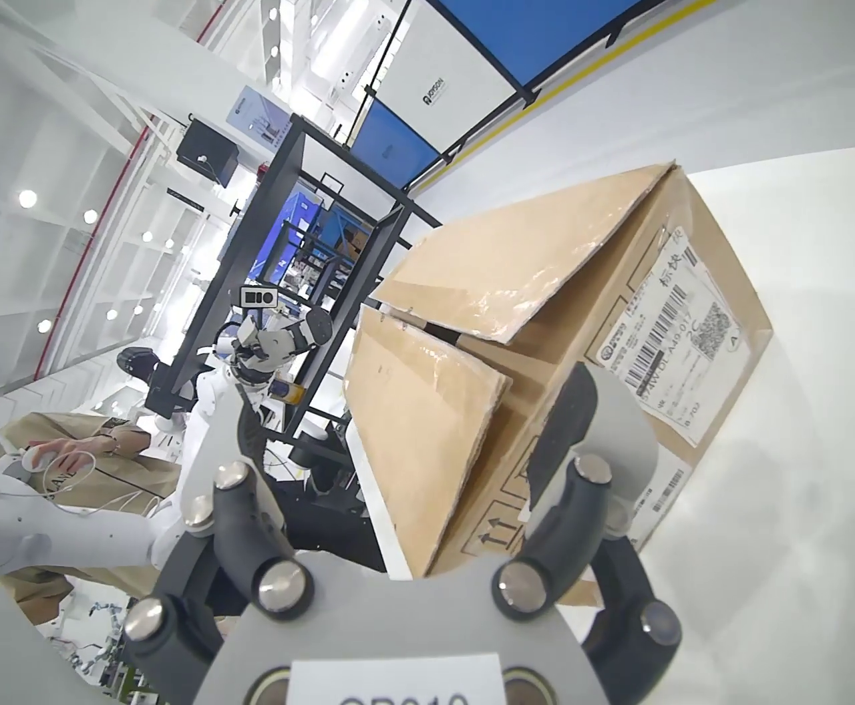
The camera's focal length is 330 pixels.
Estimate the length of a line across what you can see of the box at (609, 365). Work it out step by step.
Actual size ~ 31.1 cm
Opposite edges: (363, 440), (768, 318)
Size in the image = sqrt((768 - 363)**2 + (440 - 318)**2) = 423 px
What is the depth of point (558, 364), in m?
0.152
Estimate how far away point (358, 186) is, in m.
3.369
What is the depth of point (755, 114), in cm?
85.8
